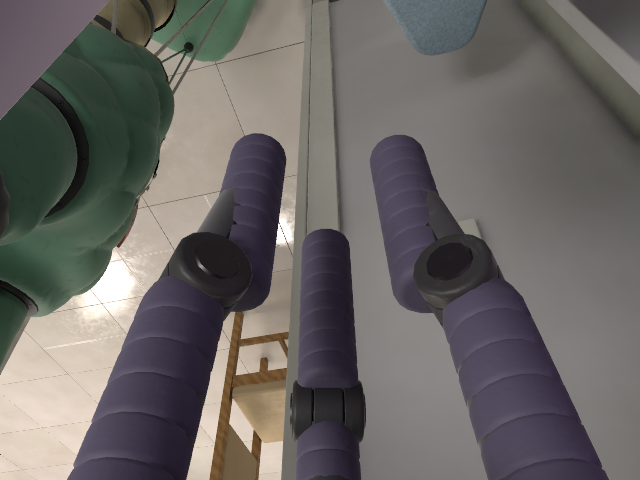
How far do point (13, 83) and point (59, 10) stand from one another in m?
0.03

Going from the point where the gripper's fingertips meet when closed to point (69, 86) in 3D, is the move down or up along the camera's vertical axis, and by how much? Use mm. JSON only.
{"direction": "up", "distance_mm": 150}

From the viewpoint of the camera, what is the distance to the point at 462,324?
81 mm

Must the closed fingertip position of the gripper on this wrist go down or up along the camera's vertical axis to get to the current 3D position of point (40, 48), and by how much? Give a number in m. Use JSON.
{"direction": "up", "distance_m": 0.049}

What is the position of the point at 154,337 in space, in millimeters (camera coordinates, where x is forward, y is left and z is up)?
(75, 24, -14)

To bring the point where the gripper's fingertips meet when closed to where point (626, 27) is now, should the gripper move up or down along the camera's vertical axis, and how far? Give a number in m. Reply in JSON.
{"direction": "up", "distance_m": 0.092}

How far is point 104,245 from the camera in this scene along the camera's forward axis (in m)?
0.67

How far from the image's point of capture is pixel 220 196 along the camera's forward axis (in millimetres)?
109

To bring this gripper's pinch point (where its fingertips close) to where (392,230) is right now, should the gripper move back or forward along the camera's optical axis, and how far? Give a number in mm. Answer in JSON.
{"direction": "back", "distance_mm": 26}

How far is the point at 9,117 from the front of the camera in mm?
440

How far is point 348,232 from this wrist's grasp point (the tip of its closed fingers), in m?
0.64

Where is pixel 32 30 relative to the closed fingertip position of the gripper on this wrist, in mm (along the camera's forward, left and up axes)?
(4, 76, 48)

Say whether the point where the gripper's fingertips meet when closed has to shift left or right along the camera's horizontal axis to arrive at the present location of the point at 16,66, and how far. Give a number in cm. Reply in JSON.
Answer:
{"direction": "left", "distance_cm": 8.0}

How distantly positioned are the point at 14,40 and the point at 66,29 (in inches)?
1.87

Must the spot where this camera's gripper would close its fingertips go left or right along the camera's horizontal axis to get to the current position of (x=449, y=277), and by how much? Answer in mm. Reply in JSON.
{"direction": "right", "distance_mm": 19}

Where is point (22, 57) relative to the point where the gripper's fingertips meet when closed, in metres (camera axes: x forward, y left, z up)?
(0.006, 0.080, 0.042)

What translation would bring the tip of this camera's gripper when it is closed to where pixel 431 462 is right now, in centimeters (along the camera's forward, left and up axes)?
(36.7, -10.5, -21.9)

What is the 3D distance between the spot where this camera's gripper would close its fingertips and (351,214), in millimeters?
671

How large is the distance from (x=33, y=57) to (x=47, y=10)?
0.046 ft

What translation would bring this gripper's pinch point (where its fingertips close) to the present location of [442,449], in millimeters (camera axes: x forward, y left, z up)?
(373, -117, -209)
